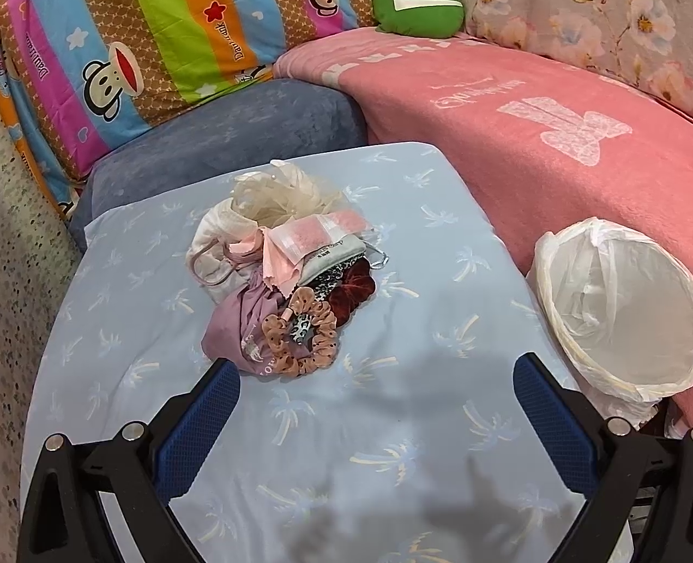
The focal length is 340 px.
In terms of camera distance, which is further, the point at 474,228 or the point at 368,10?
the point at 368,10

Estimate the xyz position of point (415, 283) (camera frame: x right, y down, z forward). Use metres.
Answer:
(0.071, 0.003, 0.341)

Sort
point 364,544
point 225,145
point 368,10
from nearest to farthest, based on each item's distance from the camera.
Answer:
point 364,544, point 225,145, point 368,10

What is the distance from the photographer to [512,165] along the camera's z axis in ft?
1.486

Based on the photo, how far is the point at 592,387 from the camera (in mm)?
232

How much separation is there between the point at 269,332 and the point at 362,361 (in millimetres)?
88

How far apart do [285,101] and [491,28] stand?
0.810 meters

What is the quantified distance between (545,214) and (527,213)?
0.115 feet

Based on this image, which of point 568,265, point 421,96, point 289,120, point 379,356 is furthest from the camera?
point 289,120

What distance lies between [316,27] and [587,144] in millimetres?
960

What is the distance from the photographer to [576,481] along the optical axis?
0.060 meters

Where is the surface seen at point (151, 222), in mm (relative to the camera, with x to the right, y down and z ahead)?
(-337, -94, 499)

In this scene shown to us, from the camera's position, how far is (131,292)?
0.395m

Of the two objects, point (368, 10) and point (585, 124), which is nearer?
point (585, 124)

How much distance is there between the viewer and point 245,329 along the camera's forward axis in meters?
0.272

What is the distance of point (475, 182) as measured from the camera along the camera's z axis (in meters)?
0.539

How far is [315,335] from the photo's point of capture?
0.291 meters

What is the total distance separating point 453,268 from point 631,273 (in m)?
0.281

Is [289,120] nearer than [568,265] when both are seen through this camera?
No

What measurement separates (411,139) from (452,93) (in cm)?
13.1

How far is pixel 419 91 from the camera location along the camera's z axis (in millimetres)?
581

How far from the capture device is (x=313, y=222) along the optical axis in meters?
0.320

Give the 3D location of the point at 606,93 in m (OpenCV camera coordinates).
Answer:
(0.641, -0.465, 0.548)
